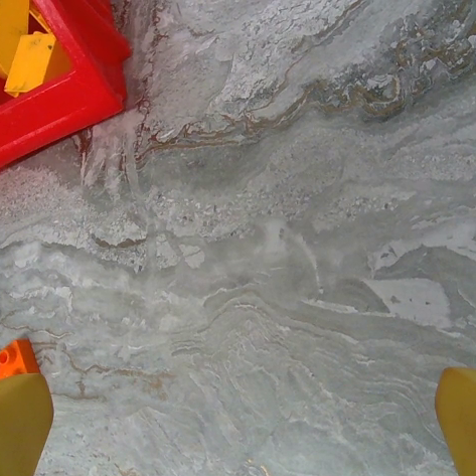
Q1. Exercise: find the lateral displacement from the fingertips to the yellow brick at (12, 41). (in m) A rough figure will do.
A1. Maybe 0.15m left.

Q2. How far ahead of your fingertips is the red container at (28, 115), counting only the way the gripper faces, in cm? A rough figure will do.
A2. 16cm more.

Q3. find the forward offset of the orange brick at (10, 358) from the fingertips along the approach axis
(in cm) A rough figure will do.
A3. 11cm forward.

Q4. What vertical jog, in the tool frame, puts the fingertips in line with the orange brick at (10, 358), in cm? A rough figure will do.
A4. It's 9cm down in the gripper's frame.

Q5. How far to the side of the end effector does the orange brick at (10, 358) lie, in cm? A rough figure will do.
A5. It comes to 14cm left.

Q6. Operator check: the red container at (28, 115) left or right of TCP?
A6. Hmm, left.

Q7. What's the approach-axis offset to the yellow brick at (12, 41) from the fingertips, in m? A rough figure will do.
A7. 0.22m or so.

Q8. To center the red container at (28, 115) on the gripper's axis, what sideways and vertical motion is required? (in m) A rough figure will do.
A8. It's 0.12m left and 0.04m up.

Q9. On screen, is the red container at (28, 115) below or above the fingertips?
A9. The red container at (28, 115) appears above the fingertips in the photo.

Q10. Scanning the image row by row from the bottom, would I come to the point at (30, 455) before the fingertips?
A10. Yes.

